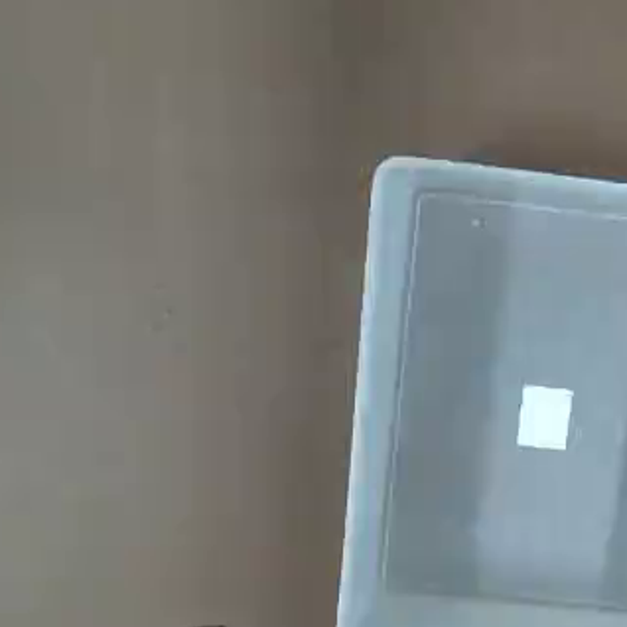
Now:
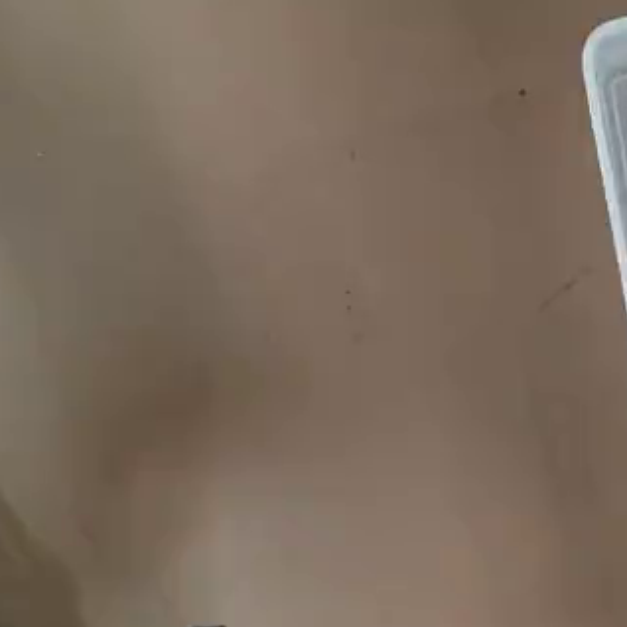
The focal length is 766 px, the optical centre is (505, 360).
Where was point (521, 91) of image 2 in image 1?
[351, 179]
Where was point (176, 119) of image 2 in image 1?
[58, 100]
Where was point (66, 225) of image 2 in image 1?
out of view
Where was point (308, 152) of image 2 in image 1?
[163, 166]
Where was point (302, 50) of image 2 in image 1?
[185, 85]
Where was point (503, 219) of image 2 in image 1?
[308, 272]
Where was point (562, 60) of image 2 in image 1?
hidden
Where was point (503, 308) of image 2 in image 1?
[287, 343]
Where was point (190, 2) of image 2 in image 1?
[102, 15]
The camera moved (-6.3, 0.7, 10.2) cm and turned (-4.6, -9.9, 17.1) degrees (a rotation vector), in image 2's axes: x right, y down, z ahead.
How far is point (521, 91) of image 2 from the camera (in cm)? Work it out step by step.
In image 1: (351, 179)
Lens distortion: small
Without the rotation = (351, 179) rotated by (4.6, 9.9, -17.1) degrees = (427, 153)
Shift in x = 427 - 521 = -94 px
Pixels from centre = 427 - 505 = -78 px
Depth = (focal length × move right - pixels from centre × move ahead) / shift = (766 × (-6.3) - (-78) × 10.2) / (-94) = (-4825.8 - (-795.6)) / (-94) = -4030.2 / (-94) = 42.9 cm
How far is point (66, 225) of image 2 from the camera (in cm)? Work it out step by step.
In image 1: out of view, so can't triangulate
Estimated depth ≈ 46.7 cm
